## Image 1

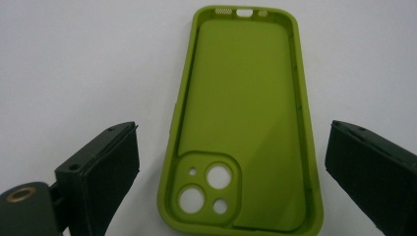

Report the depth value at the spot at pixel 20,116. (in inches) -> 5.2 inches
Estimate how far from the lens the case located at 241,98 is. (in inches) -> 5.4 inches
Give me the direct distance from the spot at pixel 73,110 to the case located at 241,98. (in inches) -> 4.2 inches
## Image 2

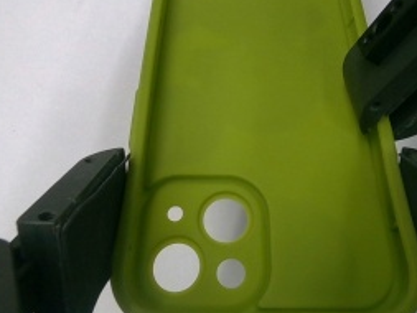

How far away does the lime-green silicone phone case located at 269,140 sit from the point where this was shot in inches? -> 4.3 inches
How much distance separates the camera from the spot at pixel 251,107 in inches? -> 4.6 inches
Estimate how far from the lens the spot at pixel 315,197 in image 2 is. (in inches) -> 3.8 inches
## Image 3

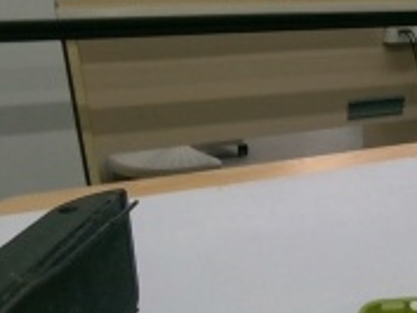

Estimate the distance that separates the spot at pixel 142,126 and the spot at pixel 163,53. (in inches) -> 8.4 inches
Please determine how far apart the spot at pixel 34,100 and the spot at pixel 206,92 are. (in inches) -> 17.2 inches
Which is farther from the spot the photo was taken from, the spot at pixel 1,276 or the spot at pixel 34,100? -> the spot at pixel 34,100
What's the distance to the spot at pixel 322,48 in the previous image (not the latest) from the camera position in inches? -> 5.3 inches
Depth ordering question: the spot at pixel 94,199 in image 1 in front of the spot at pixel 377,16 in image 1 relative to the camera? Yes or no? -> yes
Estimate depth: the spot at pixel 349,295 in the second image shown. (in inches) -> 3.4 inches
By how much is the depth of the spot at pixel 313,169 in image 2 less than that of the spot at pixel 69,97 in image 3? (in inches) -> 52.3 inches
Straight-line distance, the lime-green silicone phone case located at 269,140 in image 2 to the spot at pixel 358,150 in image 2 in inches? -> 1.0 inches
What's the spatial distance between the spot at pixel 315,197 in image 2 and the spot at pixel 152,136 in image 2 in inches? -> 2.0 inches
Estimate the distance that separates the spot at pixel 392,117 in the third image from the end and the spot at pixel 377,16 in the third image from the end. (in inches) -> 3.8 inches
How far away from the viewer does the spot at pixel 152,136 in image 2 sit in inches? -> 4.3 inches
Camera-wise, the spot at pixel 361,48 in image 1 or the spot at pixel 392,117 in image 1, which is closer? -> the spot at pixel 392,117 in image 1
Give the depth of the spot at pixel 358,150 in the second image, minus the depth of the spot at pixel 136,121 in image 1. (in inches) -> -1.1 inches
